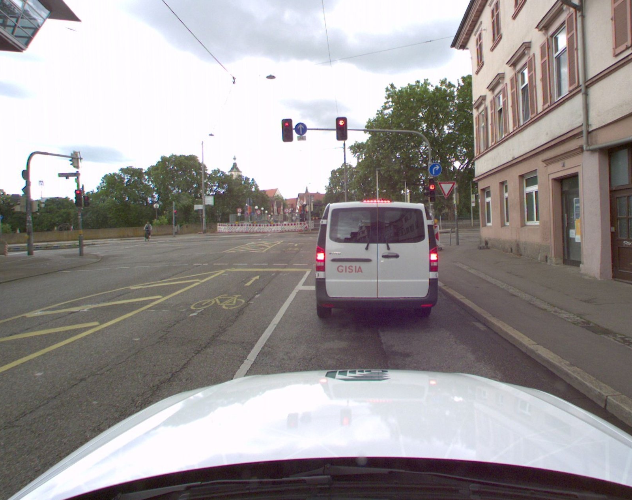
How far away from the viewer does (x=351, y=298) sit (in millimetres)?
5545

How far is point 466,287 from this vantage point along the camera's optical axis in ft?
26.2

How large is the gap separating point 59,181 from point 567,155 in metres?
21.0

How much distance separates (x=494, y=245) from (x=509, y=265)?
18.0 ft

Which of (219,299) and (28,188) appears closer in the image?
(219,299)

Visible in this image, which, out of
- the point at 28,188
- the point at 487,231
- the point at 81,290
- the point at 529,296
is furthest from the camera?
the point at 28,188

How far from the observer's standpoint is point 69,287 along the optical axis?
1032cm

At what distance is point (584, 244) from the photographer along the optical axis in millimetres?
9022

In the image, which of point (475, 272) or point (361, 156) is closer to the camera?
point (475, 272)

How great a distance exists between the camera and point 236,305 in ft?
24.5

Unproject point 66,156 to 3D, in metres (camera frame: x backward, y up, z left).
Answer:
(-26.81, 6.21, 16.35)

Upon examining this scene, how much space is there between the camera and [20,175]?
73.0ft

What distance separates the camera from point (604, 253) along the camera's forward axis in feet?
27.5

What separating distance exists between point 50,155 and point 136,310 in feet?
75.6

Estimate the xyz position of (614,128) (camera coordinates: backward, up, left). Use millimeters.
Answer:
(-7700, 2640, -6607)

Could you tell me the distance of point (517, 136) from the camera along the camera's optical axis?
42.7ft

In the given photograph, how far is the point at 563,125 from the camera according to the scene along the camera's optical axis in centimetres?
977

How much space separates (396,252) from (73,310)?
19.5 ft

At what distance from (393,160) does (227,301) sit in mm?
46031

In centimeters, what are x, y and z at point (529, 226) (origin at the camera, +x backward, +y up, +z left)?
(-1267, 80, -749)

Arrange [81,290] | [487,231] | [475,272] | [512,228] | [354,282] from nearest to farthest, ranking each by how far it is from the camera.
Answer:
[354,282], [81,290], [475,272], [512,228], [487,231]

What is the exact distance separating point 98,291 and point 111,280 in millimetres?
1777

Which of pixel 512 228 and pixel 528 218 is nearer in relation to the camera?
pixel 528 218
